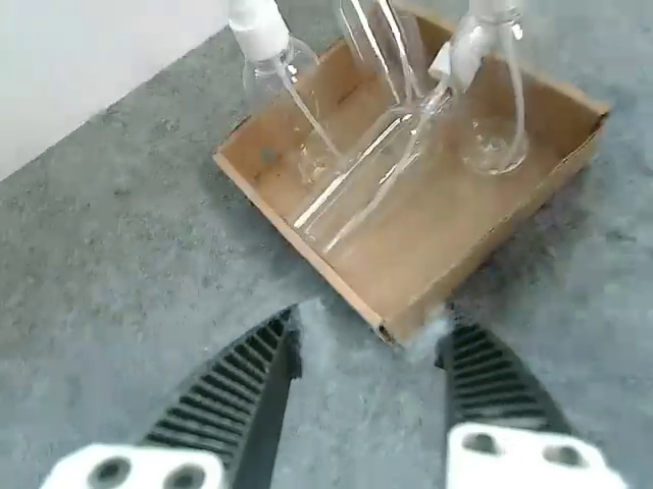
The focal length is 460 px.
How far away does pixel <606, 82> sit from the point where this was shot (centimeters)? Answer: 26.3 centimeters.
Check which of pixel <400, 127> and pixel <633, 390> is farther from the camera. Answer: Pixel <400, 127>.
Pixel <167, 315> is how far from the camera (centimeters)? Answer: 29.1 centimeters.
